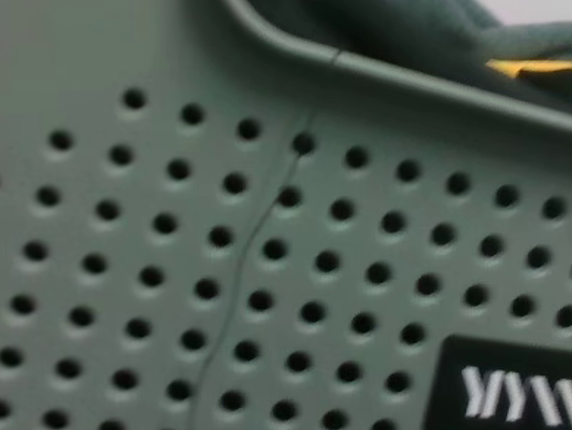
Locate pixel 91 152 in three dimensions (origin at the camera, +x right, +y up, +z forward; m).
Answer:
(-0.034, 0.011, 0.158)

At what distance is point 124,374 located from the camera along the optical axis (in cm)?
17.1

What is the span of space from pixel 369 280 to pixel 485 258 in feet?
0.077

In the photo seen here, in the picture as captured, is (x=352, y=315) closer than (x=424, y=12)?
Yes

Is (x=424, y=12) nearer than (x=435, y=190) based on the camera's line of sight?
No

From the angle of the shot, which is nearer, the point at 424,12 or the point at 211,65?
the point at 211,65

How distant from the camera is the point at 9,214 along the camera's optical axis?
15.8 cm

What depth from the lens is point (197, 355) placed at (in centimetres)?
16.9

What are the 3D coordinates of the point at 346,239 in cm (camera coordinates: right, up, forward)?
(1.1, -0.5, 16.9)

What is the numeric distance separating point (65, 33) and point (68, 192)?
2.8 cm

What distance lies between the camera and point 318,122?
6.41 inches

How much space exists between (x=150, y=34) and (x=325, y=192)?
0.139ft

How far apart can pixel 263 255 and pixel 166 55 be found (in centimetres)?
4.1

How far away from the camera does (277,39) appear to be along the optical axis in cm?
15.0

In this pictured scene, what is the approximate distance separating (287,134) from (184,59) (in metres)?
0.023

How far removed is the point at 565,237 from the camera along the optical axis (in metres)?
0.180

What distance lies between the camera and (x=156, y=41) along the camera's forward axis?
15.5 centimetres

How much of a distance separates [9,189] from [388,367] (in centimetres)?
7.9

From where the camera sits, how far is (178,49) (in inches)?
6.14

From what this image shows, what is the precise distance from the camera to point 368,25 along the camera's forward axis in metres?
0.168

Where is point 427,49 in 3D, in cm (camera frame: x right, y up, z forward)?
(2.7, 3.1, 17.0)
